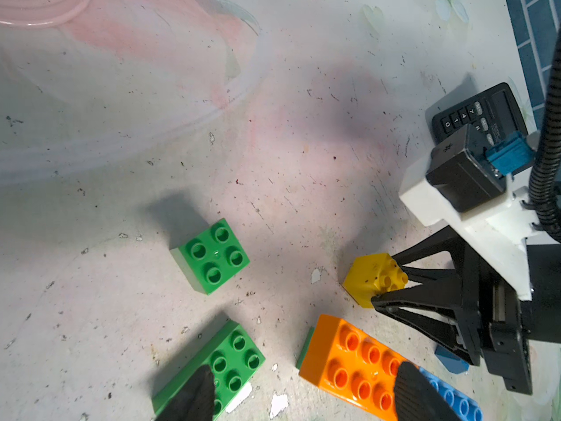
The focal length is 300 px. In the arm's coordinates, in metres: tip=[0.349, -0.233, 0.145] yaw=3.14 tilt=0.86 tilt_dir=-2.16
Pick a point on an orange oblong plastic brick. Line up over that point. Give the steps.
Orange oblong plastic brick: pixel (348, 365)
Spot straight below the gripper: (201, 315)
Gap right in the image ≈ 0.049 m
Gap up in the image ≈ -0.016 m
Image right, in the arm's axes = (cos(yaw), sin(yaw)) = (cos(3.14), sin(3.14)) = (-1.000, 0.002)
Image up, in the arm's axes = (-sin(yaw), cos(yaw)) = (-0.002, -1.000)
Move = gap right * image right + gap up * image up = 0.049 * (-1.000, 0.002) + (-0.016) * (-0.002, -1.000) = (-0.049, 0.016) m
Goal = tip + move = (0.349, -0.233) + (-0.049, 0.016) = (0.300, -0.217) m
Distance to move = sqrt((-0.049)^2 + 0.016^2) = 0.052 m
Lined up before moving (within 0.02 m)? 0.052 >= 0.02, so no
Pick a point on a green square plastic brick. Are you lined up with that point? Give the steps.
Green square plastic brick: pixel (213, 258)
Spot straight below the gripper: (201, 315)
Gap right in the image ≈ -0.005 m (as if seen from straight overhead; perspective puts the point's pixel right of the landing spot)
Gap up in the image ≈ 0.034 m
Image right, in the arm's axes = (cos(yaw), sin(yaw)) = (cos(3.14), sin(3.14)) = (-1.000, 0.002)
Image up, in the arm's axes = (-sin(yaw), cos(yaw)) = (-0.002, -1.000)
Move = gap right * image right + gap up * image up = -0.005 * (-1.000, 0.002) + 0.034 * (-0.002, -1.000) = (0.005, -0.034) m
Goal = tip + move = (0.349, -0.233) + (0.005, -0.034) = (0.354, -0.267) m
Distance to move = sqrt(0.005^2 + (-0.034)^2) = 0.034 m
Lined up (within 0.02 m)? 0.034 >= 0.02, so no
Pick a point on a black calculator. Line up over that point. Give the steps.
Black calculator: pixel (490, 110)
Spot straight below the gripper: (201, 315)
Gap right in the image ≈ 0.360 m
Gap up in the image ≈ 0.224 m
Image right, in the arm's axes = (cos(yaw), sin(yaw)) = (cos(3.14), sin(3.14)) = (-1.000, 0.002)
Image up, in the arm's axes = (-sin(yaw), cos(yaw)) = (-0.002, -1.000)
Move = gap right * image right + gap up * image up = 0.360 * (-1.000, 0.002) + 0.224 * (-0.002, -1.000) = (-0.360, -0.223) m
Goal = tip + move = (0.349, -0.233) + (-0.360, -0.223) = (-0.011, -0.456) m
Distance to move = sqrt((-0.360)^2 + (-0.223)^2) = 0.423 m
Lined up before moving (within 0.02 m)? 0.423 >= 0.02, so no
